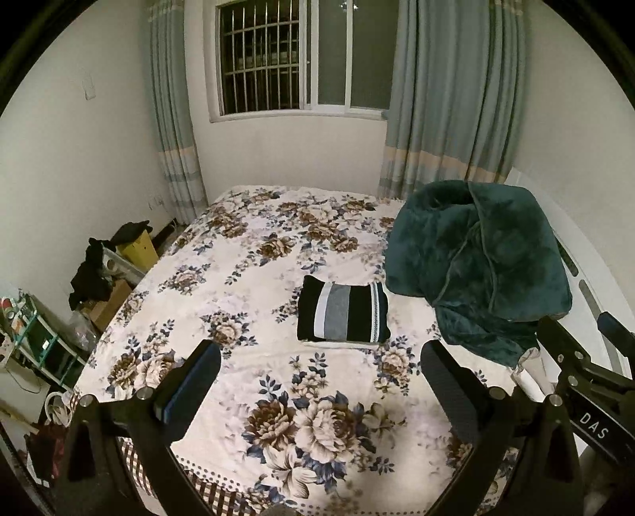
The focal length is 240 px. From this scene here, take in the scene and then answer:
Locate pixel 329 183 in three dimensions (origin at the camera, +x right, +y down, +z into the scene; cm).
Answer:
(8.4, -65.9, 178.9)

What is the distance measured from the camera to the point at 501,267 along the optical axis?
803mm

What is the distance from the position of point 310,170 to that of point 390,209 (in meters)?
0.733

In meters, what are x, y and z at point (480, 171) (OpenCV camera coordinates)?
(1.104, -0.673, 1.294)

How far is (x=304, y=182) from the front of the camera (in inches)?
72.13

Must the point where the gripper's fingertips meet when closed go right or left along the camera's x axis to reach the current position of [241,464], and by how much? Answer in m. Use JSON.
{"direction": "left", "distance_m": 0.224}

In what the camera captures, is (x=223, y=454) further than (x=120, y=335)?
No

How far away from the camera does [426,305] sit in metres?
0.929

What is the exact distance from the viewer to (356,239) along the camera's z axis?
1204mm

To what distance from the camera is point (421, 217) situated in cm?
101.8

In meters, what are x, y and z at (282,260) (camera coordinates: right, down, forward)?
(-0.166, -0.042, 1.119)

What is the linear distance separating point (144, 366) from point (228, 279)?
1.767 ft

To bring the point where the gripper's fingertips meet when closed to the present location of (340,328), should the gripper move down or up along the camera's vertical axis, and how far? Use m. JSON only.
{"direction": "down", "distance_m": 0.152}

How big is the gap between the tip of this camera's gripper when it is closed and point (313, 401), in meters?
0.663

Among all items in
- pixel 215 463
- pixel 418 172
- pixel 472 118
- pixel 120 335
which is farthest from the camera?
pixel 418 172

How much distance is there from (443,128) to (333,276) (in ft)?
3.892

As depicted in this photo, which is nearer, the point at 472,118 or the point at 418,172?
the point at 472,118

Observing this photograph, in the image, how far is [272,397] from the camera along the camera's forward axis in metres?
0.676

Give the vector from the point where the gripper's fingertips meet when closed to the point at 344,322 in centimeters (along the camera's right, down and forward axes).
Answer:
(8.3, 13.5, 63.8)

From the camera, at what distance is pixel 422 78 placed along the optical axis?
40.51 inches

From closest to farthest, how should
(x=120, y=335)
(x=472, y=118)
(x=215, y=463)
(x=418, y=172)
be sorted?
1. (x=215, y=463)
2. (x=120, y=335)
3. (x=472, y=118)
4. (x=418, y=172)

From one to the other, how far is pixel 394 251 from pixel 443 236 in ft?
0.752

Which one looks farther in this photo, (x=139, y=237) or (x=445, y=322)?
(x=139, y=237)

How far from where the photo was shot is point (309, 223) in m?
1.314

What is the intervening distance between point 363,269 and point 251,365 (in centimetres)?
61.3

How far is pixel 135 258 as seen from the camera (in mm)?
1539

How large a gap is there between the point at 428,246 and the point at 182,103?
80.59 inches
